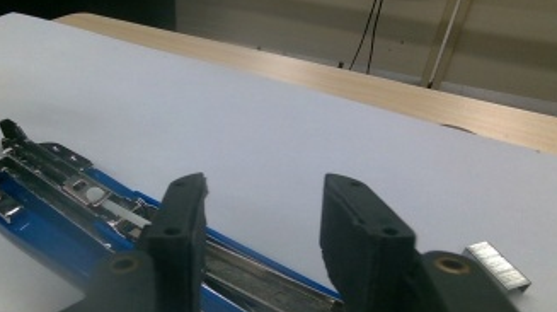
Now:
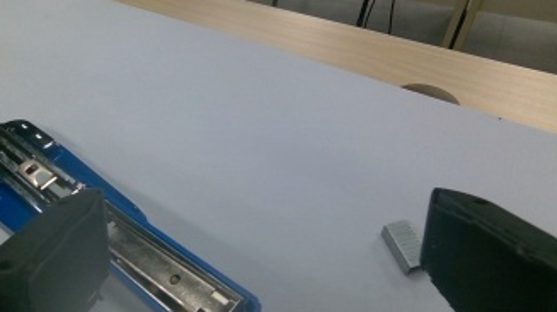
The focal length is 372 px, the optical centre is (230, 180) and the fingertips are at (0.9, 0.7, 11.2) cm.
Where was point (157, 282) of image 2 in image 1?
[262, 300]
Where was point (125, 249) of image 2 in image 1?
[212, 267]
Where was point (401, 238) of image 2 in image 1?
[488, 260]
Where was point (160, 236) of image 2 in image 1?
[244, 250]
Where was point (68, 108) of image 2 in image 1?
[95, 136]
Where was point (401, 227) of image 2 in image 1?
[483, 249]
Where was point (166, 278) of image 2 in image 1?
[269, 297]
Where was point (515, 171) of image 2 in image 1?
out of view
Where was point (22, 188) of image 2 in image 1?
[66, 207]
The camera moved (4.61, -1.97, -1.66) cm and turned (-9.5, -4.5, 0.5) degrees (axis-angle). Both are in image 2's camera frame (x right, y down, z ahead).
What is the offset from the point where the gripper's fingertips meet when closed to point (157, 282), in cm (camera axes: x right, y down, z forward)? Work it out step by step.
In image 1: (262, 300)
Lens distortion: small
With the camera's turn undone = (262, 300) rotated by (9.5, 4.5, -0.5) degrees = (291, 235)
Shift in x = 291 - 157 = 134 px
Pixels from centre = 291 - 230 = 61 px
Depth = (focal length * move right - pixels from centre * move ahead) / shift = (372 * 4.61 - 61 * (-1.66)) / 134 = (1714.92 - (-101.26)) / 134 = 1816.18 / 134 = 13.6 cm
Right of the camera = (x - centre x) * depth / focal length = (157 - 230) * 13.6 / 372 = -2.7 cm
Down from the camera = (y - centre y) * depth / focal length = (282 - 180) * 13.6 / 372 = 3.7 cm
From the fingertips = (right, down, depth) - fingertips = (-2.7, 3.7, 13.6) - (0.9, 0.7, 11.2) = (-3.6, 3.0, 2.4) cm
Between the fingers? no
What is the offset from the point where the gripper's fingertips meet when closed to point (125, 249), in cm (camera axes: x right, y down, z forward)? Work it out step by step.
In image 1: (212, 267)
Lens distortion: small
With the camera's turn undone = (212, 267) rotated by (9.5, 4.5, -0.5) degrees = (242, 204)
Shift in x = 242 - 125 = 117 px
Pixels from centre = 242 - 230 = 12 px
Depth = (focal length * move right - pixels from centre * move ahead) / shift = (372 * 4.61 - 12 * (-1.66)) / 117 = (1714.92 - (-19.92)) / 117 = 1734.84 / 117 = 14.8 cm
Right of the camera = (x - centre x) * depth / focal length = (125 - 230) * 14.8 / 372 = -4.2 cm
Down from the camera = (y - centre y) * depth / focal length = (249 - 180) * 14.8 / 372 = 2.7 cm
From the fingertips = (right, down, depth) - fingertips = (-4.2, 2.7, 14.8) - (0.9, 0.7, 11.2) = (-5.1, 2.0, 3.6) cm
Between the fingers? no
